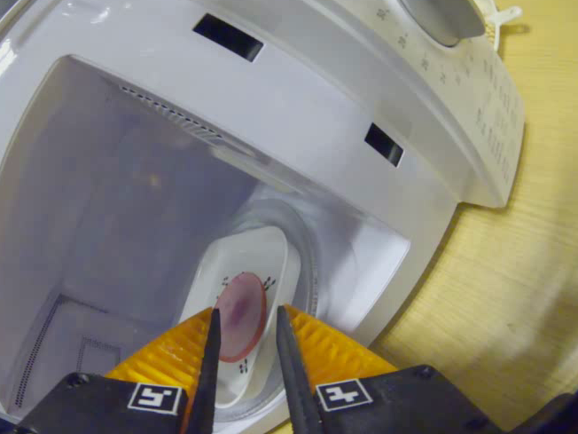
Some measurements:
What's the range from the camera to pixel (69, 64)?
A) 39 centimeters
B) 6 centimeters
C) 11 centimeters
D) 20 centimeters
B)

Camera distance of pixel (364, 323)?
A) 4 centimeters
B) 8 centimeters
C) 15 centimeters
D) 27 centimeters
C)

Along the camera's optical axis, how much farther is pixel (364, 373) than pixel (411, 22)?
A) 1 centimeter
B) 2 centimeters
B)

